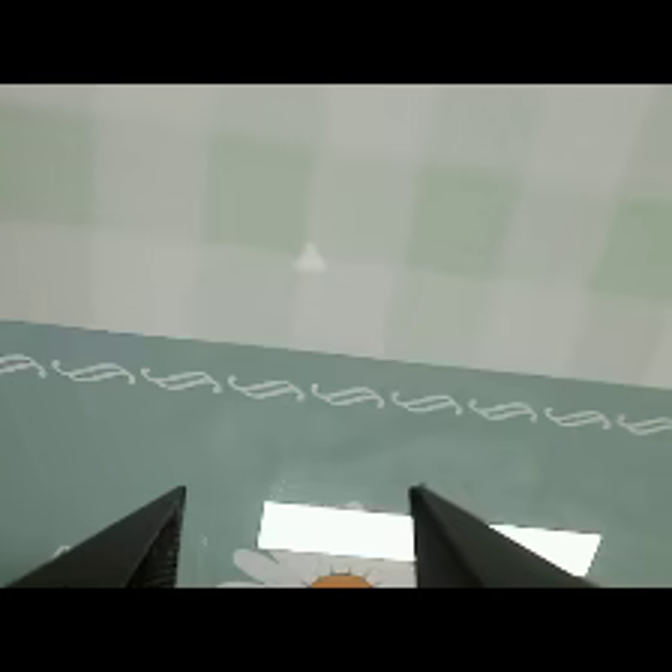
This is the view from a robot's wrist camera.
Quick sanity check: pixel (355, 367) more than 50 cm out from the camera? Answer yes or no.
No
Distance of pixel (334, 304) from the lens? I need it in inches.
Approximately 11.4 in
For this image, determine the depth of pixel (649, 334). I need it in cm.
Approximately 31.3 cm
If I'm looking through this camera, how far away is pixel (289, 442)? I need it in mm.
Approximately 316 mm
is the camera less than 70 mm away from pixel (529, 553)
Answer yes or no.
No
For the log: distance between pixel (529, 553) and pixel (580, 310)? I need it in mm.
Approximately 186 mm
